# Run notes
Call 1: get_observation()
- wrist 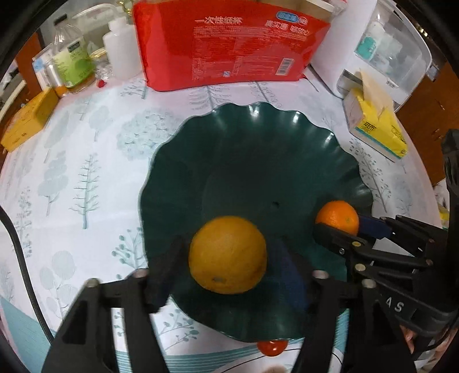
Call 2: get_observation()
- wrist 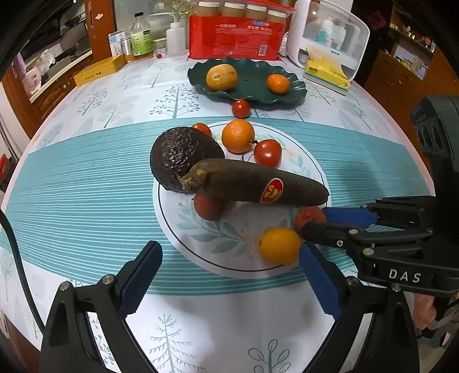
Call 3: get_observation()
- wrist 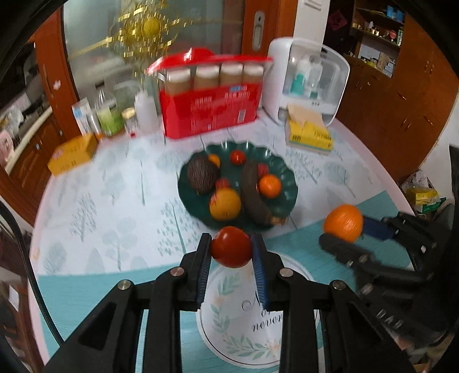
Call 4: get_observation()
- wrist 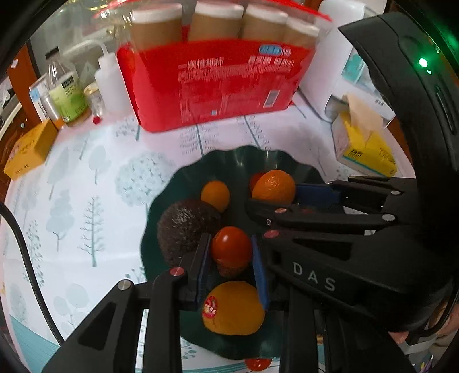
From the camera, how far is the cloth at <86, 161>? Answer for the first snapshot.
Approximately 16.6cm

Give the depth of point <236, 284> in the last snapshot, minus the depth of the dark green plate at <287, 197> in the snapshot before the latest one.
-20.7cm

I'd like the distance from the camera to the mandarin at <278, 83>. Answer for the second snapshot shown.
Approximately 26.9cm

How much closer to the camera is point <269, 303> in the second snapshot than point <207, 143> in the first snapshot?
4.5cm

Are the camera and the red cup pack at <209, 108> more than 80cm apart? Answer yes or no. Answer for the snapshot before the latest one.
No

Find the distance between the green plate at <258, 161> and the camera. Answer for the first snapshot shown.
Approximately 17.9cm

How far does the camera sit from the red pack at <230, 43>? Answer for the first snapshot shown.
Approximately 16.2cm

